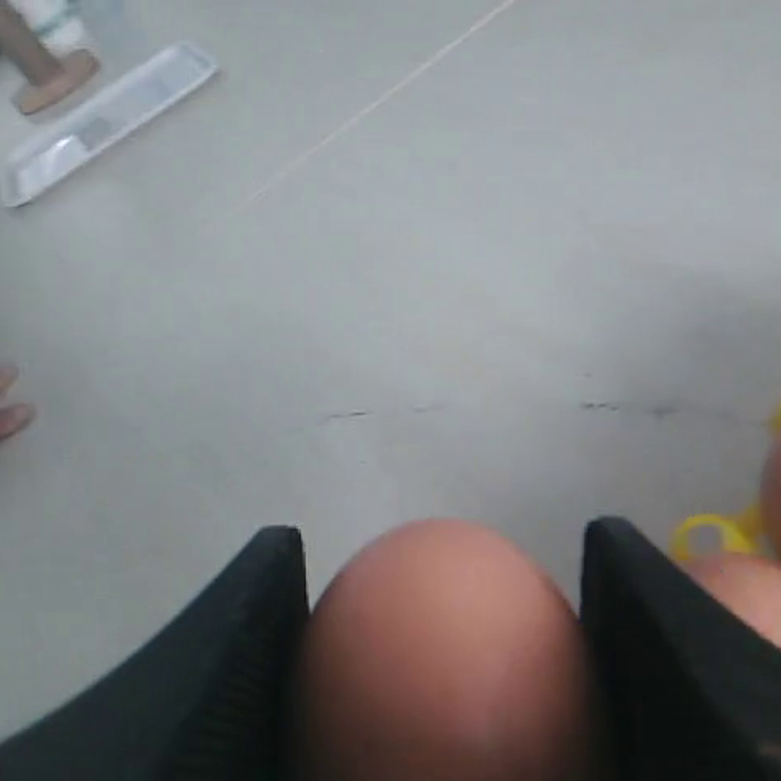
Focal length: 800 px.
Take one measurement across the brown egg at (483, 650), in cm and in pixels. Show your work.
Actual size ≈ 3.5 cm
Opposite edges: (301, 650), (586, 650)
Apparent size = 586 - 301 = 285 px
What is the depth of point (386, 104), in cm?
59.6
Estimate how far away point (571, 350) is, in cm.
33.7
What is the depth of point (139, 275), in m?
0.576
